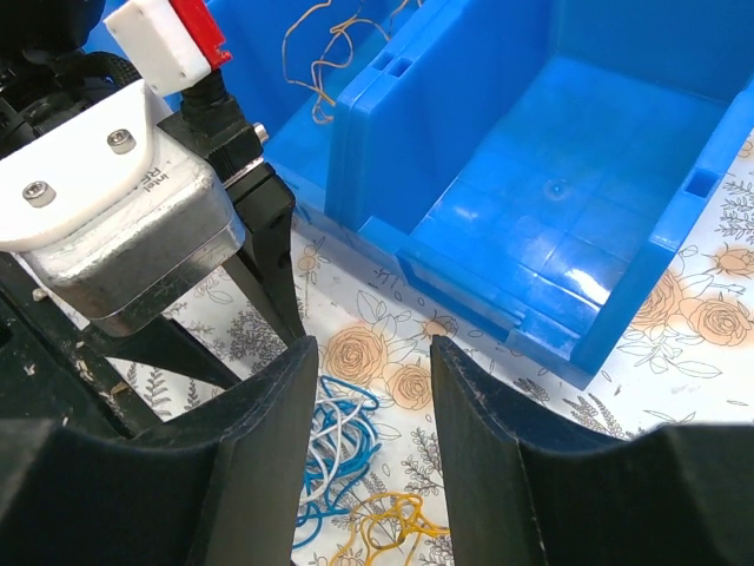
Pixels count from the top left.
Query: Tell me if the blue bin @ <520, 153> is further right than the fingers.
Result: yes
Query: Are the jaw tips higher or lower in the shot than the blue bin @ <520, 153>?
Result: lower
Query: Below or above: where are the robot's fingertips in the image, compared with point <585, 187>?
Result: below
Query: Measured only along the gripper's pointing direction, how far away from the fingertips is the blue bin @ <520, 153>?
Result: roughly 19.5 centimetres
